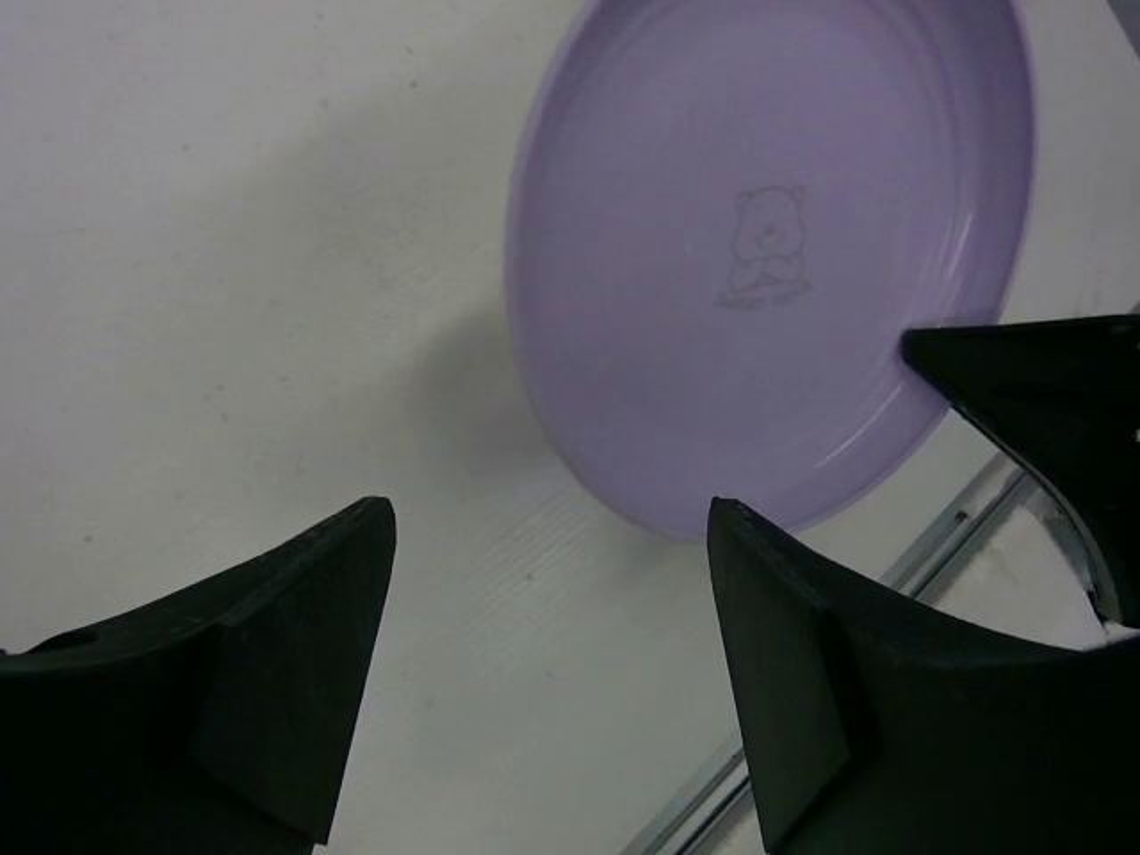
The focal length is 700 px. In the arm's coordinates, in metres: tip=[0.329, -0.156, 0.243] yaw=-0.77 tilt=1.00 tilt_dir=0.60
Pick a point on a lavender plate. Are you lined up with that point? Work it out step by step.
Lavender plate: at (766, 186)
Spot straight below the gripper: (435, 505)
Offset right in the image ≈ 0.086 m
Offset up in the image ≈ 0.105 m
Image right, in the arm's axes = (cos(yaw), sin(yaw)) = (cos(-0.77), sin(-0.77)) = (0.718, -0.696)
Image up, in the arm's axes = (-sin(yaw), cos(yaw)) = (0.696, 0.718)
Move = offset right * image right + offset up * image up = 0.086 * (0.718, -0.696) + 0.105 * (0.696, 0.718) = (0.135, 0.016) m
Goal = tip + move = (0.329, -0.156) + (0.135, 0.016) = (0.464, -0.140) m
Length of the move = sqrt(0.135^2 + 0.016^2) = 0.136 m
Lined up (within 0.02 m)? 0.136 >= 0.02, so no
